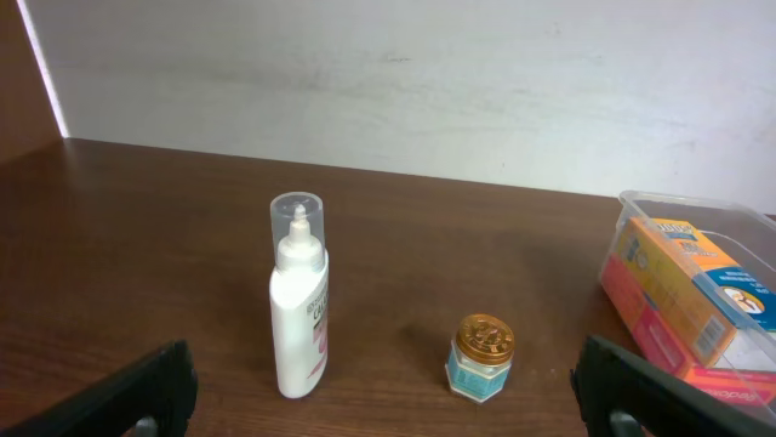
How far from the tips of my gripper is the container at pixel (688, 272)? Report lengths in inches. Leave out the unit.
12.0
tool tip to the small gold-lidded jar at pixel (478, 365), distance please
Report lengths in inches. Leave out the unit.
7.5
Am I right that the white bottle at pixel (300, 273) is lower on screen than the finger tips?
no
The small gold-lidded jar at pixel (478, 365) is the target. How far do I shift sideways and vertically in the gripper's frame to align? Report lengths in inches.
right by 2.4; down by 5.2
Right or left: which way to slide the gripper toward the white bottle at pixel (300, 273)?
left
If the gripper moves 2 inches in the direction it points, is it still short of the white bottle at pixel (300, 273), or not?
yes
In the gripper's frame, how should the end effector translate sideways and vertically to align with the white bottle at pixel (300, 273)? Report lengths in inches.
left by 2.0; down by 2.2
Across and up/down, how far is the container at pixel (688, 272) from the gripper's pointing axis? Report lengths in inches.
right by 8.9; down by 3.7
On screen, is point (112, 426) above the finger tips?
no
